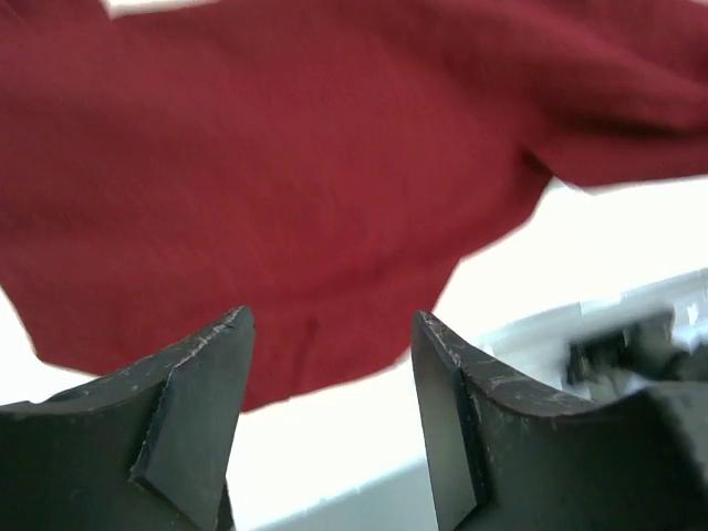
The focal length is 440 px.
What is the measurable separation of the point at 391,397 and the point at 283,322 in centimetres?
14.2

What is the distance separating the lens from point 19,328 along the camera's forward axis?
9.78 inches

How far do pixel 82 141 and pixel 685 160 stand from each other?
0.413m

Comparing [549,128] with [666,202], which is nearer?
[549,128]

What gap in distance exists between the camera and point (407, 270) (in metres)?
0.363

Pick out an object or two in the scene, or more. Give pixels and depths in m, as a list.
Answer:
- maroon cloth [332, 165]: 0.306 m

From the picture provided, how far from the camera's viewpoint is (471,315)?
42.0 centimetres

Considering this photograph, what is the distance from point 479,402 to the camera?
7.2 cm

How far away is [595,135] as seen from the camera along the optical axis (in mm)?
335

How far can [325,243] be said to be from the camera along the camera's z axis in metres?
0.323

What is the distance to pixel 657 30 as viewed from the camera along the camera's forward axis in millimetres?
298

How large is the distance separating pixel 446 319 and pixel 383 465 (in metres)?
0.156

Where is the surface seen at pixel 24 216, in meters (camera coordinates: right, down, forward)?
(-0.175, -0.029, 0.234)

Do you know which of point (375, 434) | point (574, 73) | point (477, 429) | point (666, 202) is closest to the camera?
point (477, 429)

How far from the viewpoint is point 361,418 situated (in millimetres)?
392

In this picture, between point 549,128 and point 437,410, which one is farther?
point 549,128

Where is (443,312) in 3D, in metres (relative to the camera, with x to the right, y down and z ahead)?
(0.090, 0.039, 0.401)

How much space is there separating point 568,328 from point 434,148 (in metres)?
0.294
